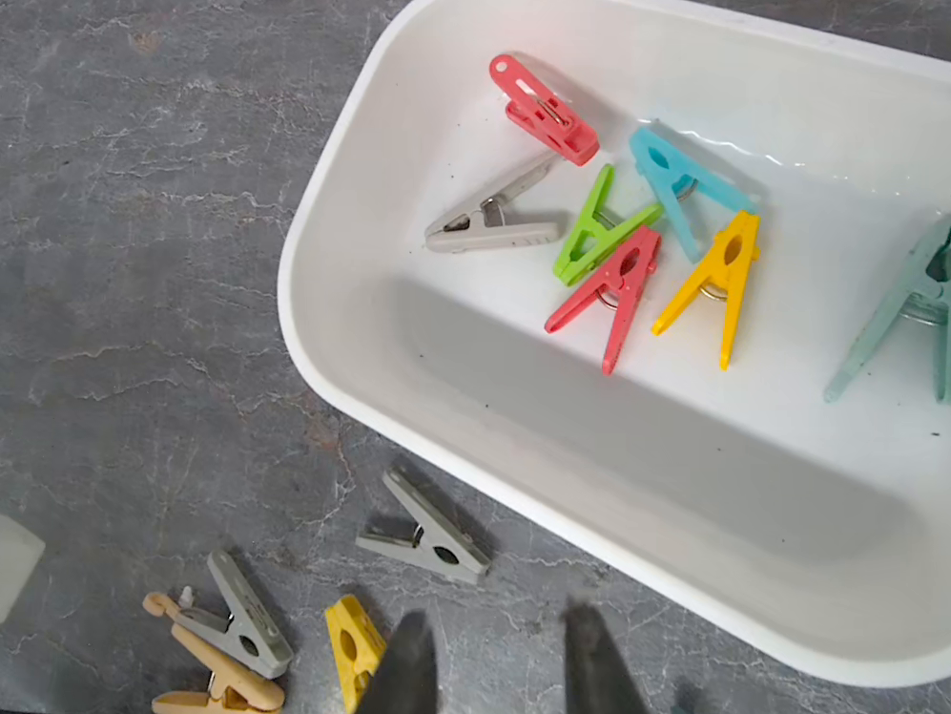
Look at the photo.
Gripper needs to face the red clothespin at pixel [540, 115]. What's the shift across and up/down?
2.0 cm to the right and 2.8 cm up
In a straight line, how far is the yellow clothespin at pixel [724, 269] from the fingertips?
18.0 cm
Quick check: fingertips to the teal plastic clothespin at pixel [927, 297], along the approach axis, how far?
13.4 cm
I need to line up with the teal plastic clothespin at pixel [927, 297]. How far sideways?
14.9 cm to the right
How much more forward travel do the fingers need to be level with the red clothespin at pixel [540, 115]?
20.4 cm
